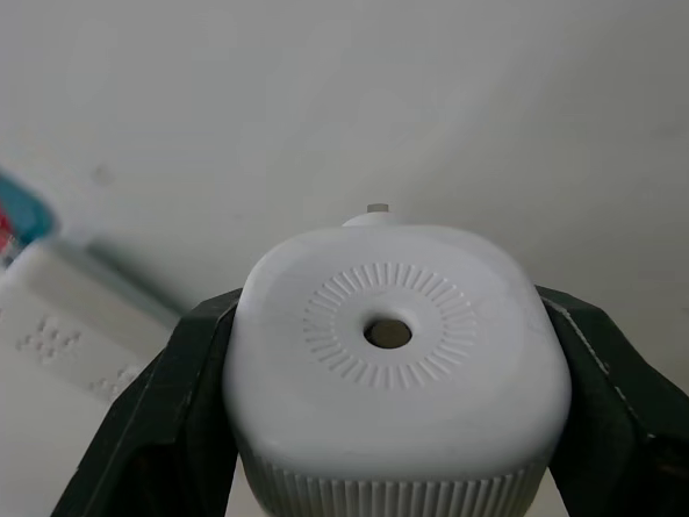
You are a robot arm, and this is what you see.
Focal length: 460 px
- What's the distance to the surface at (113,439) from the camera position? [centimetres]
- 5.8 centimetres
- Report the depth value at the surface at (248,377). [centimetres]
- 7.0 centimetres
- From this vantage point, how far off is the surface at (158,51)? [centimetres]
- 15.3 centimetres
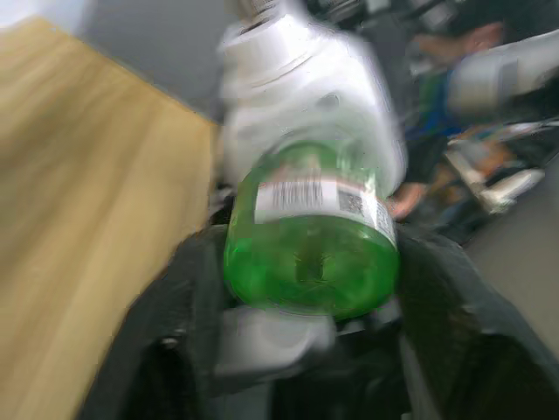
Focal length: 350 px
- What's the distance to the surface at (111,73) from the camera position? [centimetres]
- 48.4 centimetres
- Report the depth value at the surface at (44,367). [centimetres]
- 23.3 centimetres
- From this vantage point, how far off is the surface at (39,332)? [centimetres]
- 24.3 centimetres
